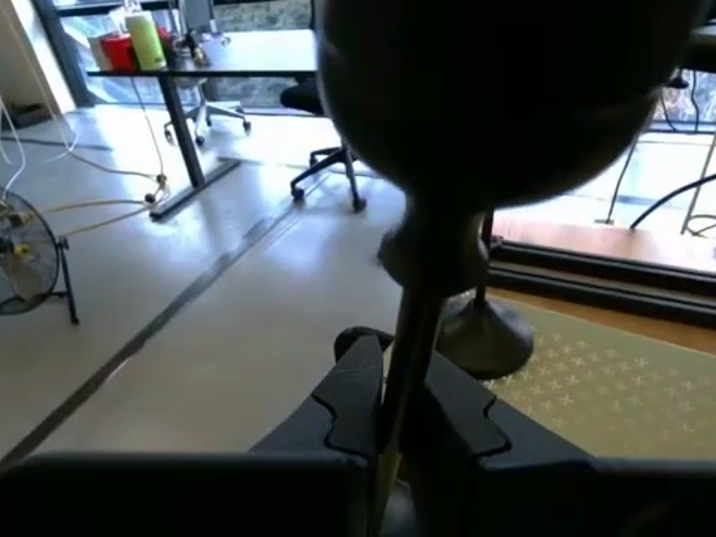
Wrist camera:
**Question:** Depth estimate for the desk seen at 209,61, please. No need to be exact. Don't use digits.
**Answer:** seven feet

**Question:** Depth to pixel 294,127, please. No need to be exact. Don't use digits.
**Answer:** eleven feet

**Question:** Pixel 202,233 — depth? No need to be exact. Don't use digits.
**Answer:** eight feet

